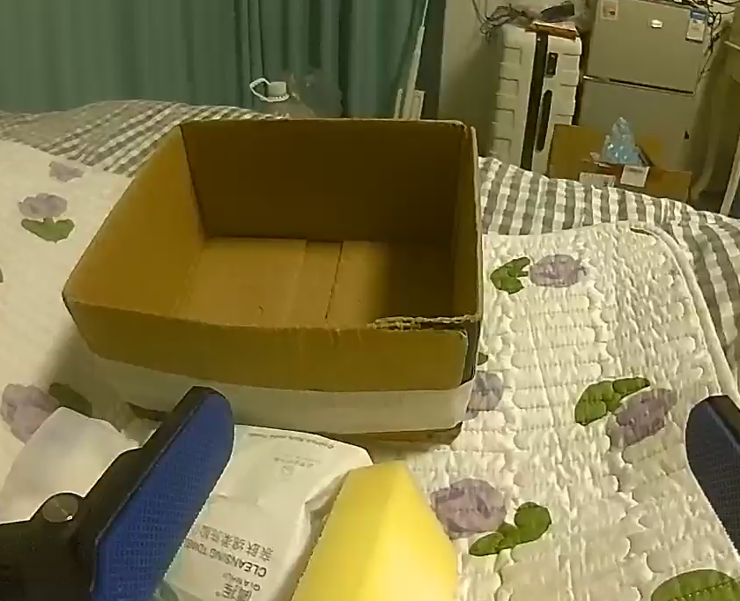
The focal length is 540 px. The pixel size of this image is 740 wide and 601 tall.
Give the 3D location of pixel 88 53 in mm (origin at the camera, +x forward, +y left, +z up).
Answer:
(1315, 854, 674)

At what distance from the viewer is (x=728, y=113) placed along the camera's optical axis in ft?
5.282

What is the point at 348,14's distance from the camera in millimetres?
2008

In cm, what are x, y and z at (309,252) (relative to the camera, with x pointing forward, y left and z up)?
(43.1, 4.8, 3.7)

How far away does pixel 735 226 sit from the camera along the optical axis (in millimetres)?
361

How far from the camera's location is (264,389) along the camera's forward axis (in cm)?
27.2

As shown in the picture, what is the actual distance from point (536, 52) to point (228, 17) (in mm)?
1301

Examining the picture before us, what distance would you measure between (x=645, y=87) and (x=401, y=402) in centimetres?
169.6

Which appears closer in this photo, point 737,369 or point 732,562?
point 732,562

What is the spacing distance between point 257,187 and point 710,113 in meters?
2.029

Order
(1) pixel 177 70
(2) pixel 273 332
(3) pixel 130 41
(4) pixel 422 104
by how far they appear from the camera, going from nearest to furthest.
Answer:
1. (2) pixel 273 332
2. (3) pixel 130 41
3. (1) pixel 177 70
4. (4) pixel 422 104

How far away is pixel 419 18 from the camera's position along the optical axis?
76.32 inches

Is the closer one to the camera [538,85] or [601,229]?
[601,229]

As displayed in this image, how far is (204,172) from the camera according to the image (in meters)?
0.398

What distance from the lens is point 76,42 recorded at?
1.250 m

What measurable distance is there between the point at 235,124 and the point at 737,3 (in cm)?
212.8

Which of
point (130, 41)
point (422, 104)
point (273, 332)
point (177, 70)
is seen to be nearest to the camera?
point (273, 332)

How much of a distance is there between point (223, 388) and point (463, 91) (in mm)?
2028

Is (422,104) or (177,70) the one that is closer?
(177,70)

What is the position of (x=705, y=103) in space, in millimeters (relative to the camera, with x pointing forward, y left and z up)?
(1705, -1280, 746)

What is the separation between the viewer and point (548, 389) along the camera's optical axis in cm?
32.7

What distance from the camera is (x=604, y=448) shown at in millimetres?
281

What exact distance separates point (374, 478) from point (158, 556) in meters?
0.149
